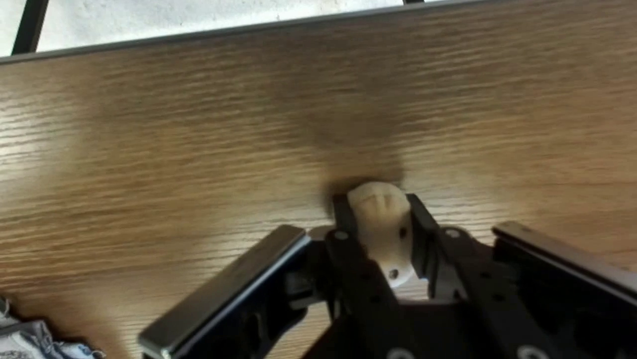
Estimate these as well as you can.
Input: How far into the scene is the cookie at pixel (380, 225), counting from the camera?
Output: Around 5.4 inches
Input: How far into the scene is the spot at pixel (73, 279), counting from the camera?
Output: Around 7.6 inches
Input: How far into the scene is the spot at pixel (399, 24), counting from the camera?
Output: Around 5.3 inches
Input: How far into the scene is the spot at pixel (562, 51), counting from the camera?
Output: Around 5.6 inches
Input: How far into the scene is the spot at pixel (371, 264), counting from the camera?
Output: Around 4.1 inches
